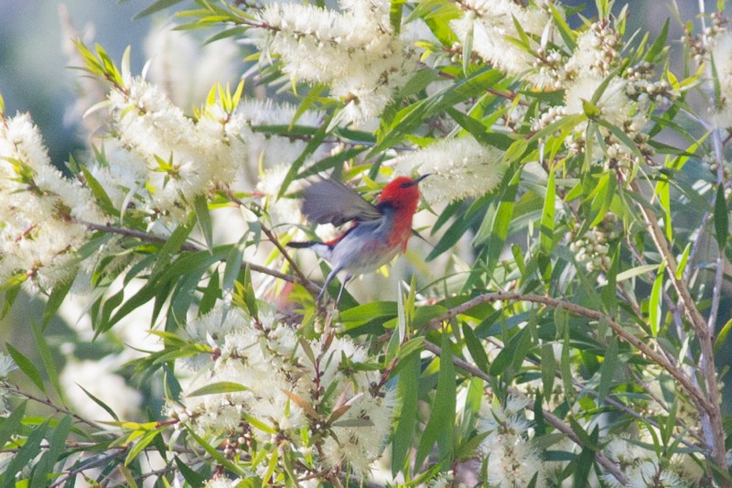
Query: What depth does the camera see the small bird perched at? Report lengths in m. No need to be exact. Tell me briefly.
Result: Close to 0.95 m.
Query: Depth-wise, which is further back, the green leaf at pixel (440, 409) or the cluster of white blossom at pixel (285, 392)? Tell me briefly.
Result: The green leaf, it's more distant.
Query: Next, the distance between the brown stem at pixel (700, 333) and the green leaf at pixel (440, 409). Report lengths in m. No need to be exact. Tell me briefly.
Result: 0.18 m or so.
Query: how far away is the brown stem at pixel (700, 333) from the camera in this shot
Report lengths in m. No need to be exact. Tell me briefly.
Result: Roughly 0.91 m from the viewpoint.
